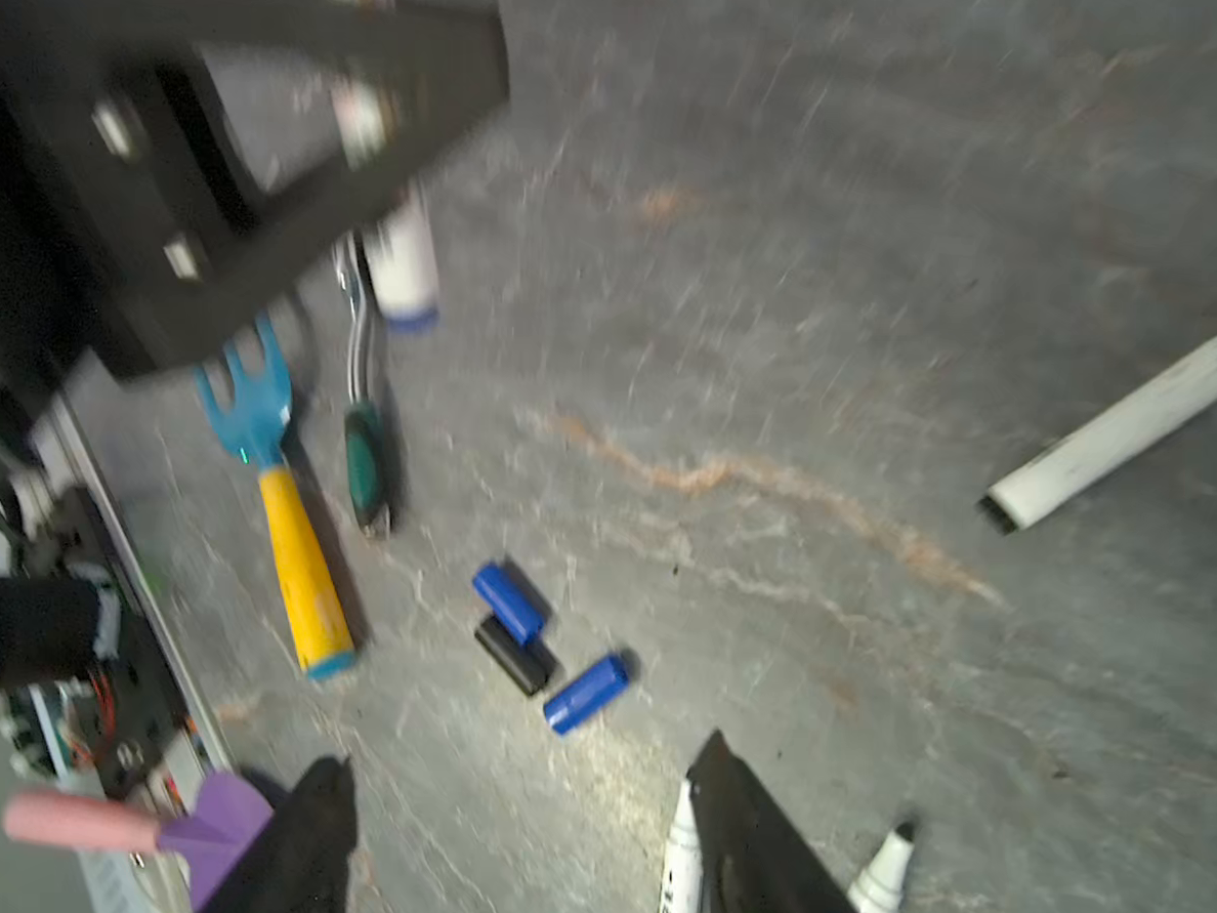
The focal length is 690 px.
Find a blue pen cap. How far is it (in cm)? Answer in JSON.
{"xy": [585, 696], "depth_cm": 26.3}
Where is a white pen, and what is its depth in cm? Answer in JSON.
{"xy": [680, 893], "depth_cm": 23.2}
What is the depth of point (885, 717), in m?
0.22
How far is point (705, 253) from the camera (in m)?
0.28
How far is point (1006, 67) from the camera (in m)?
0.24
